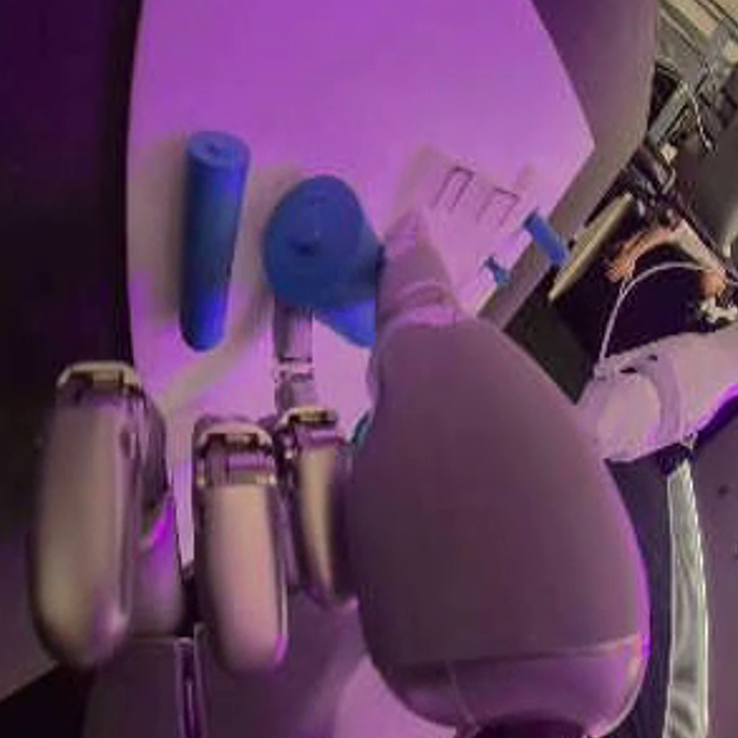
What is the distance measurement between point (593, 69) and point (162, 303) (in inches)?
10.83

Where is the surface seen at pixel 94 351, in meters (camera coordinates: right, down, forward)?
(-0.086, -0.005, 0.086)

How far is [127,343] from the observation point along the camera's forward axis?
9.4 centimetres

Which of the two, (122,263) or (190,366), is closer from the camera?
(122,263)

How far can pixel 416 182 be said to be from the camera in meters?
0.137

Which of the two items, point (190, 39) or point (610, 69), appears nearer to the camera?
point (190, 39)

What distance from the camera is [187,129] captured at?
0.065 metres

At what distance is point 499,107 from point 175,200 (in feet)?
0.471

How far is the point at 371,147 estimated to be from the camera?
0.358ft

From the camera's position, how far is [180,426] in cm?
13.7

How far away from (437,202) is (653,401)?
14.54 inches

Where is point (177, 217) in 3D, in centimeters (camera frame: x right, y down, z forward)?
(-5.0, -3.2, 7.7)

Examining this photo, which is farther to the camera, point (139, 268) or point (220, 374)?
point (220, 374)

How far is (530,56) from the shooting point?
0.124 m

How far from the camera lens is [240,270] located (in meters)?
0.107

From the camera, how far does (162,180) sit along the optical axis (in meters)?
0.068

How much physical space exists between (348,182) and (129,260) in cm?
7.4
